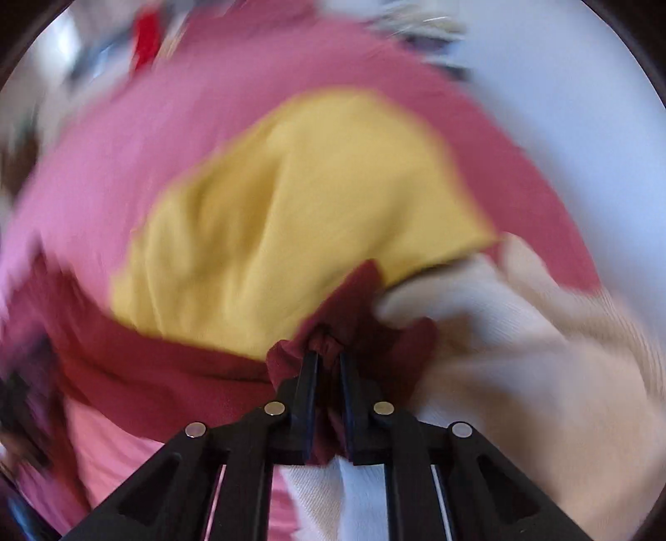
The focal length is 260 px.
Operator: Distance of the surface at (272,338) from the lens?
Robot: Approx. 153 mm.
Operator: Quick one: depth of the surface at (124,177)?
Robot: Approx. 239 mm.
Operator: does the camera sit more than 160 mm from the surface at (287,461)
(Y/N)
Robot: N.
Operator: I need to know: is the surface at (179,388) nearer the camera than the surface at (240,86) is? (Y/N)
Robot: Y.
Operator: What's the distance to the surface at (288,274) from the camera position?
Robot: Approx. 153 mm.
